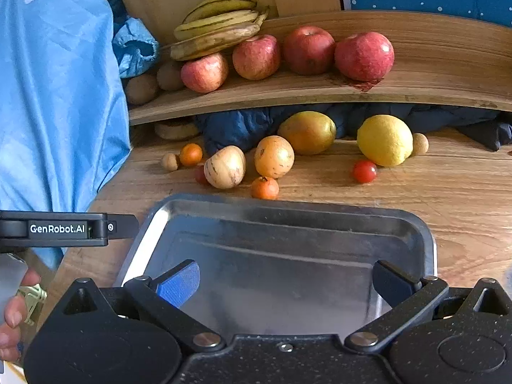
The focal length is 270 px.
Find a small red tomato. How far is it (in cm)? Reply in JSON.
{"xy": [365, 171], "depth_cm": 26.1}
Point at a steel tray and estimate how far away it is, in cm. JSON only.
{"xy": [281, 267], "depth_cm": 23.0}
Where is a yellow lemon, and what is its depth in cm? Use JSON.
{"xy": [383, 137], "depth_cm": 24.9}
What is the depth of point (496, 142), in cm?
25.1
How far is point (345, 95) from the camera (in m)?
0.274
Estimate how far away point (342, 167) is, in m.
0.294
